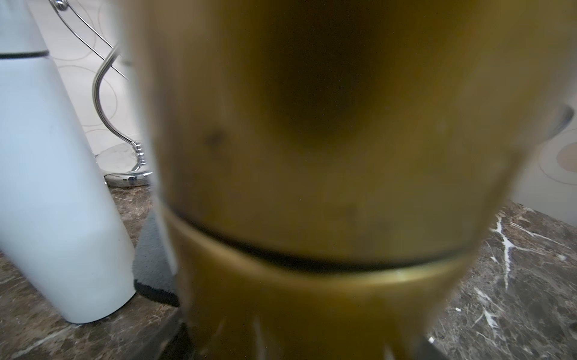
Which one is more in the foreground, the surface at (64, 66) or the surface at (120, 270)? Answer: the surface at (120, 270)
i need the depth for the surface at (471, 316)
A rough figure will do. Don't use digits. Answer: twenty-two centimetres
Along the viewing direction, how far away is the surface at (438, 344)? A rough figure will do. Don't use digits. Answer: nineteen centimetres
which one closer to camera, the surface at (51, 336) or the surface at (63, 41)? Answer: the surface at (51, 336)
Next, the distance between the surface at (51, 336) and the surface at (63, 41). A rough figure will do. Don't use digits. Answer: forty-four centimetres
